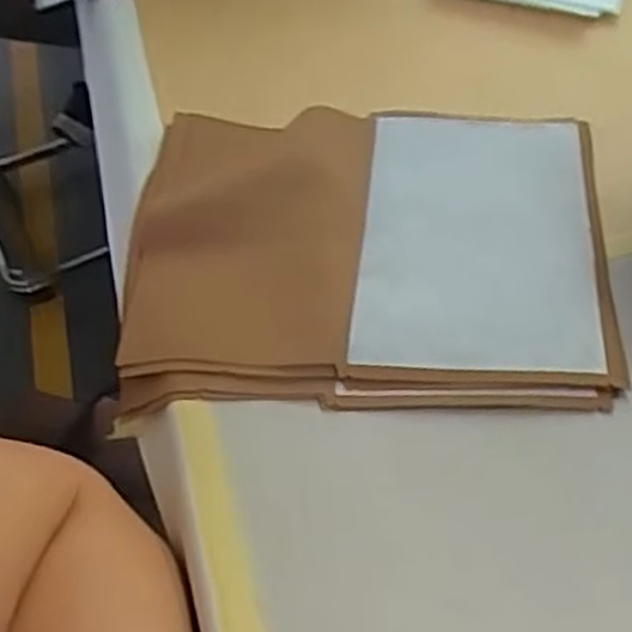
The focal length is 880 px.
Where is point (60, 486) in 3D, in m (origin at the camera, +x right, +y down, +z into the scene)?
(-0.100, 0.067, 0.349)

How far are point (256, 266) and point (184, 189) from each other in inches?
2.17

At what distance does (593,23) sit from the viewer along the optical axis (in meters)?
0.571

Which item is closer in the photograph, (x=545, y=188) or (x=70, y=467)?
(x=70, y=467)

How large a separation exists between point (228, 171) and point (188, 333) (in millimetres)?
85

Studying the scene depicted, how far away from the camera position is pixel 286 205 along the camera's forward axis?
44.0cm

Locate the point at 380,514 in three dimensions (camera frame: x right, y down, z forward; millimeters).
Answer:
(27, 84, 366)

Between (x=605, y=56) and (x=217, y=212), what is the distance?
305 millimetres

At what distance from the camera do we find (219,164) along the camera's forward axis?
473mm

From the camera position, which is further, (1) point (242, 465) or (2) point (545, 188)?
(2) point (545, 188)

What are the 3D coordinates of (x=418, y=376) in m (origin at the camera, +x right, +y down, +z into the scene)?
(0.044, 0.026, 0.375)

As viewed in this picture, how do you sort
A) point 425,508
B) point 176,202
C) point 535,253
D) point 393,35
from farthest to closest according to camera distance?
point 393,35, point 176,202, point 535,253, point 425,508

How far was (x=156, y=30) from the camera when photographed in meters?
0.664

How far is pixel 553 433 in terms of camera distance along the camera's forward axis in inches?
14.07

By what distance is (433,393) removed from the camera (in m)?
0.371

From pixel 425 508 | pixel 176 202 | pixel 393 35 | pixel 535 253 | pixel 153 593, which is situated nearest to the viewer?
pixel 153 593

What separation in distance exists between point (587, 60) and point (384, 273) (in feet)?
0.908

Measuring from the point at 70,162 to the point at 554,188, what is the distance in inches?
51.06

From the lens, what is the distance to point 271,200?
17.49 inches

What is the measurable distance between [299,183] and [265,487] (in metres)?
0.154

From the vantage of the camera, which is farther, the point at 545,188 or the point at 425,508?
the point at 545,188

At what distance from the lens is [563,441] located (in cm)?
35.6

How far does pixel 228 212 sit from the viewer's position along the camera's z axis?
0.446 meters
